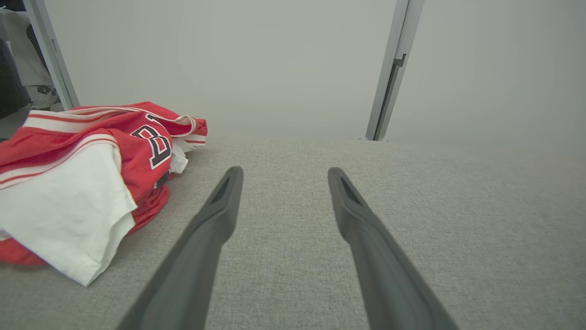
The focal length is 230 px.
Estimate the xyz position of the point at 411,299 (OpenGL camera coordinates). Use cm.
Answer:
(2.8, -3.3, -5.2)

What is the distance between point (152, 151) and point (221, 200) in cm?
19.0

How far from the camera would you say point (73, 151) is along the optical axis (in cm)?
20.7

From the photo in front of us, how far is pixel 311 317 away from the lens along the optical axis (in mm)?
167

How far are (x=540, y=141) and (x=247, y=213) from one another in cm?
100.9

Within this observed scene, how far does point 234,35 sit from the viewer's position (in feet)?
2.04

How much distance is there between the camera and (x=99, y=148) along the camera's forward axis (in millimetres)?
205

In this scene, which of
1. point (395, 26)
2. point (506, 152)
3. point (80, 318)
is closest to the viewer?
point (80, 318)

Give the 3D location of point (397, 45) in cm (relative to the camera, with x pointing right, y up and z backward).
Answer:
(29.3, 31.6, -61.8)

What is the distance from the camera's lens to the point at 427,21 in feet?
1.90

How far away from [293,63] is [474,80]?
533 mm

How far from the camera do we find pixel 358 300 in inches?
6.97

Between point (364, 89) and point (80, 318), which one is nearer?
point (80, 318)

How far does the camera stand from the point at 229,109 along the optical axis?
0.73m

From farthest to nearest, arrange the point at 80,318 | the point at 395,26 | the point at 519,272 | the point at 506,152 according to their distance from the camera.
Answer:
the point at 395,26 → the point at 506,152 → the point at 519,272 → the point at 80,318

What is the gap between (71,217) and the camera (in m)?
0.18

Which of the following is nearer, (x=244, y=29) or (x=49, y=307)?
(x=49, y=307)

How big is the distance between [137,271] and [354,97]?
0.66 metres

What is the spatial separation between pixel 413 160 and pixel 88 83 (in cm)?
95.7

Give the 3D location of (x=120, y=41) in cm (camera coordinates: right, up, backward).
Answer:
(-50.0, 34.4, -63.7)

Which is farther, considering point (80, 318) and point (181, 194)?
point (181, 194)

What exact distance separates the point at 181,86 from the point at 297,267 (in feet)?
2.27

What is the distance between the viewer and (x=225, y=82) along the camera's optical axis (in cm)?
68.8
